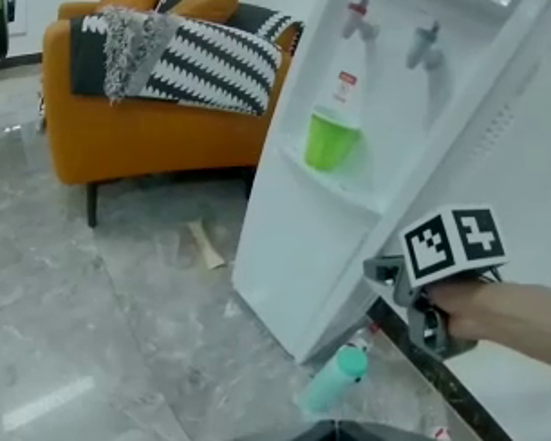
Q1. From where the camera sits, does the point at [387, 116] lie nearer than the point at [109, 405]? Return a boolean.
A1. True

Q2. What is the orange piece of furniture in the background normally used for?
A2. Sitting

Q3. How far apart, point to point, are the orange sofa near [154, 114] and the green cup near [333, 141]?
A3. 54 centimetres

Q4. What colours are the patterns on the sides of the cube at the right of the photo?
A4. Black and white

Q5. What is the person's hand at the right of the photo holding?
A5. A grey gripper-like device

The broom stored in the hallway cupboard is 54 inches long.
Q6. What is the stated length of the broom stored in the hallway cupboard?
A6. 54 inches

